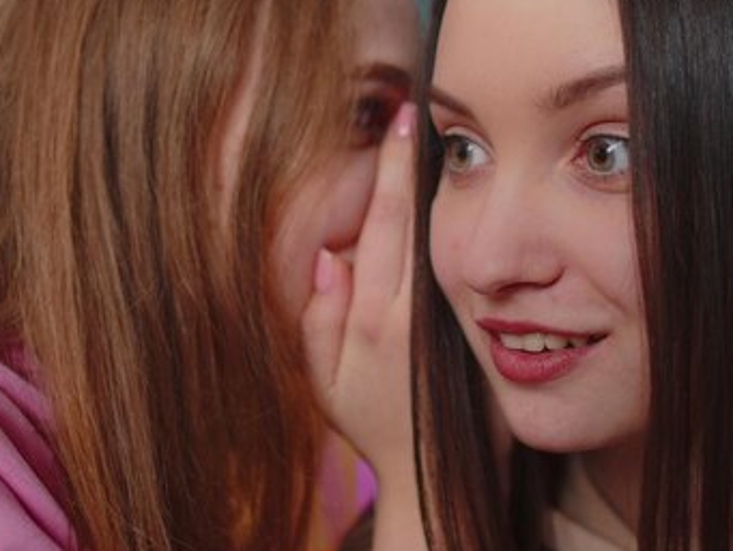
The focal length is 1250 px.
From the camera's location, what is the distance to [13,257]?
89 cm

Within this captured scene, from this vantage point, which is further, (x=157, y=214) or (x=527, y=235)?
(x=157, y=214)

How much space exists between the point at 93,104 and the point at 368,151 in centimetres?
22

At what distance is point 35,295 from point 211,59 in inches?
8.1

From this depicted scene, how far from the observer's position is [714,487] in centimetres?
72

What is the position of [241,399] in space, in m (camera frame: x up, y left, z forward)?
(-0.09, 0.09, 0.94)

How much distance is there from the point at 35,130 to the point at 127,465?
0.25 m

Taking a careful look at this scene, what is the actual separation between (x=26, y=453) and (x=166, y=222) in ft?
0.63

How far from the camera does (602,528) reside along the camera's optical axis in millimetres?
917

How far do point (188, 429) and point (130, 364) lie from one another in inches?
2.8

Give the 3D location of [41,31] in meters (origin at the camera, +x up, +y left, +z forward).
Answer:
(0.18, 0.24, 0.92)

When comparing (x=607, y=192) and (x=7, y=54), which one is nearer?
(x=607, y=192)

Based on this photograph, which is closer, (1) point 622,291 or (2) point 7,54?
(1) point 622,291

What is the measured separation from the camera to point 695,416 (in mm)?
698

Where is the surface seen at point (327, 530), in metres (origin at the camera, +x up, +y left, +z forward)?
(-0.26, 0.04, 1.27)

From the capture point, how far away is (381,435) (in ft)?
3.08

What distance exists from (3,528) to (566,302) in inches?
13.4

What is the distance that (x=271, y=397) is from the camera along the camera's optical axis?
0.95 metres

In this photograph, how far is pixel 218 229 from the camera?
0.92m

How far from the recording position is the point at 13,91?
36.5 inches

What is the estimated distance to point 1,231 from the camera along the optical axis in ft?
2.95
